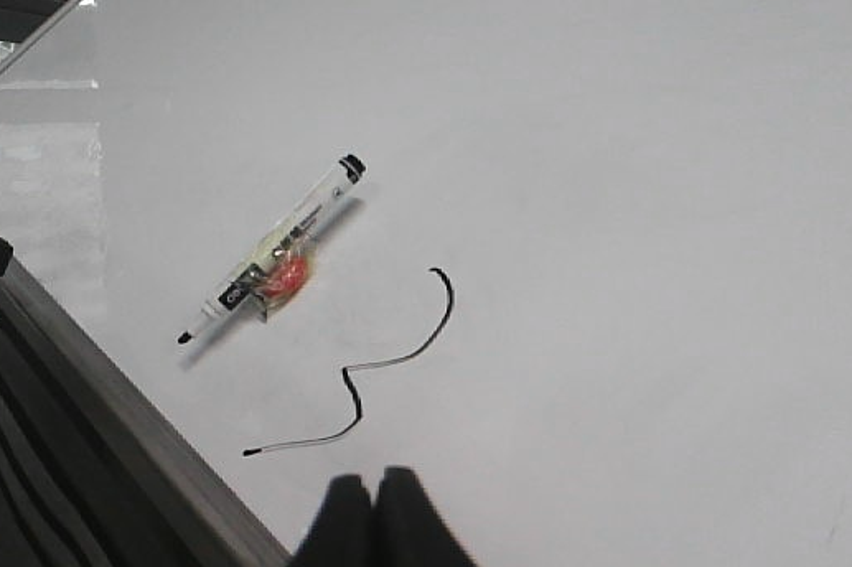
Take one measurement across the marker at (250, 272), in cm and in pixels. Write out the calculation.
Actual size ≈ 13.5 cm
Endpoints: (182, 343), (359, 161)
Apparent size = √((359 - 182)² + (343 - 161)²) = 254 px
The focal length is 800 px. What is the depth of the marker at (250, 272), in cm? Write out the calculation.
Distance = focal length × actual size / apparent size = 800 × 13.5 / 254 = 42.5 cm
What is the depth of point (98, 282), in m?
0.534
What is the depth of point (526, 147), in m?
0.422
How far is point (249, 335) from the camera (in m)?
0.433
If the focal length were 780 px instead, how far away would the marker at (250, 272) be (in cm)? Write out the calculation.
Distance = focal length × actual size / apparent size = 780 × 13.5 / 254 = 41.5 cm
